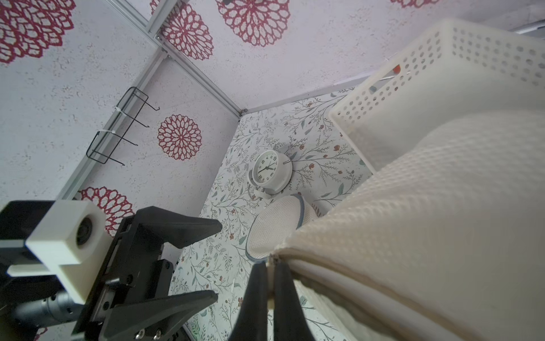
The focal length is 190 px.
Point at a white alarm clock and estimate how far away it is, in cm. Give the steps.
Position in the image: (269, 174)
Opposite edges: (261, 187), (283, 154)
Apparent span = sqrt((283 - 261)**2 + (187 - 154)**2) = 40 px
Physical span ~ 10.4 cm
Distance from the camera = focal length * physical span / apparent span = 190 * 10.4 / 40 = 49.4 cm
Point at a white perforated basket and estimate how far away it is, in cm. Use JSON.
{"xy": [472, 68], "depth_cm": 34.2}
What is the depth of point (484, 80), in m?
0.327
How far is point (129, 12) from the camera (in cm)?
61.3
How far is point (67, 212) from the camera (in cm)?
12.8
